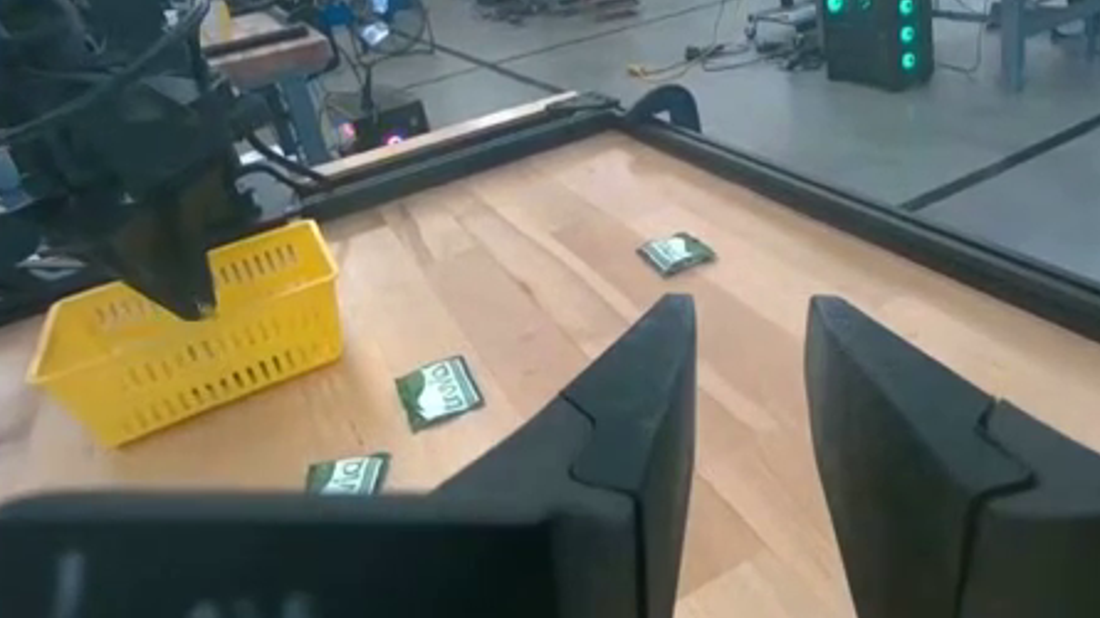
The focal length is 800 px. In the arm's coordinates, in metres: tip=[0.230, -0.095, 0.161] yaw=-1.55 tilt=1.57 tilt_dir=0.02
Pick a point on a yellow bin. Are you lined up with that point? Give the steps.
Yellow bin: pixel (139, 369)
Spot straight below the gripper: below the image
Offset right in the image ≈ -0.315 m
Offset up in the image ≈ 0.261 m
Image right, in the arm's axes = (cos(yaw), sin(yaw)) = (cos(-1.55), sin(-1.55)) = (0.021, -1.000)
Image up, in the arm's axes = (-sin(yaw), cos(yaw)) = (1.000, 0.021)
Move = offset right · image right + offset up · image up = -0.315 · (0.021, -1.000) + 0.261 · (1.000, 0.021) = (0.254, 0.320) m
New position = tip + move = (0.230, -0.095) + (0.254, 0.320) = (0.484, 0.225) m
Length of the move = √(0.254² + 0.320²) = 0.409 m
Lined up (within 0.02 m)? 0.409 ≥ 0.02, so no
